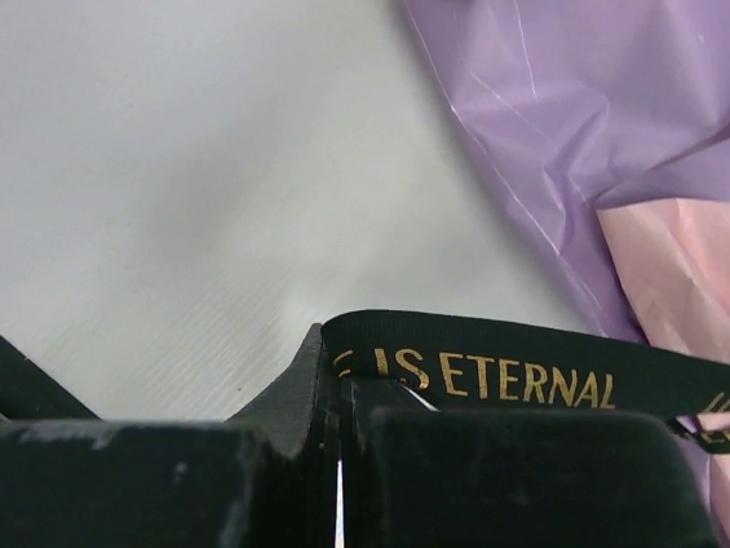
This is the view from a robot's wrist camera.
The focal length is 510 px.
How far away from the viewer does the spot at (534, 133) sit? (in inches) Answer: 9.3 inches
Depth estimate for the spot at (162, 309), please. (in inches) Answer: 9.6 inches
Guess how far the spot at (256, 101) is from the lens. (in inches) Answer: 9.9 inches
Compared with the spot at (725, 26), is the spot at (380, 16) farther from the camera? Answer: yes
In this image, is the spot at (156, 94) over 6 inches away from the camera? Answer: yes
